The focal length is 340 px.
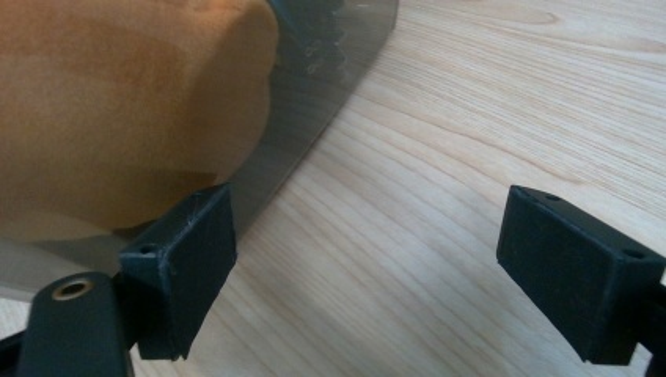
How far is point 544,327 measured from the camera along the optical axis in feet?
0.328

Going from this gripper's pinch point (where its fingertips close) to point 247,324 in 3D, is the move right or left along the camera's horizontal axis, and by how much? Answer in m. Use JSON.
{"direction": "left", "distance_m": 0.037}

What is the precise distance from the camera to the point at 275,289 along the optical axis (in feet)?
0.384

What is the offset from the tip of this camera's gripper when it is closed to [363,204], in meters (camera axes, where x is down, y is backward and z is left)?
(-0.002, -0.018, -0.003)

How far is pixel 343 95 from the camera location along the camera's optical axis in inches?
6.29

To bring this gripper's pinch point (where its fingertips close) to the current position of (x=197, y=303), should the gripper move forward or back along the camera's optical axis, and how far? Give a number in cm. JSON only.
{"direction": "back", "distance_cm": 3.7}

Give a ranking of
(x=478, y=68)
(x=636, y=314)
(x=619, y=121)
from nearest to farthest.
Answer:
(x=636, y=314) → (x=619, y=121) → (x=478, y=68)

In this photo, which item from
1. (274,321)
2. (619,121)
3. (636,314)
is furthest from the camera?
(619,121)

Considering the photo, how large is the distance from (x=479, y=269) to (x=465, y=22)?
0.141 metres

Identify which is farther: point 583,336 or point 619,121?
point 619,121

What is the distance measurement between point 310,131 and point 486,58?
0.097 m

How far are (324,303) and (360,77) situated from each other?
111mm

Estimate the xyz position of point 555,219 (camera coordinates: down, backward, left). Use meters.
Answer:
(0.007, -0.076, -0.050)

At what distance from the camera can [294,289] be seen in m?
0.116

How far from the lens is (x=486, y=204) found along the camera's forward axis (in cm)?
12.4

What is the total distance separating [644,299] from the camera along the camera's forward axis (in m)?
0.062

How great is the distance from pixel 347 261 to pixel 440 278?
3.1 centimetres

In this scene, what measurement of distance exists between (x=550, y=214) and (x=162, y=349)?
8.8 cm

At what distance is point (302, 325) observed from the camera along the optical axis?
0.109 m

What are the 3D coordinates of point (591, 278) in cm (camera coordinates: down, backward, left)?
(1.8, -6.6, -5.1)

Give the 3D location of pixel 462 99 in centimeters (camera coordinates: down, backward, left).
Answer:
(-4.1, -15.4, -5.9)

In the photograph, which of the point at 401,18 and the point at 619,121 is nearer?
the point at 619,121

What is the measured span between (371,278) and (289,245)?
3.2 cm

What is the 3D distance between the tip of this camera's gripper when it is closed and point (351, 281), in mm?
23

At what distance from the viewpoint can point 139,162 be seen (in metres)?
0.083

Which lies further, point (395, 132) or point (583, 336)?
point (395, 132)

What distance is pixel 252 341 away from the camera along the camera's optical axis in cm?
10.8
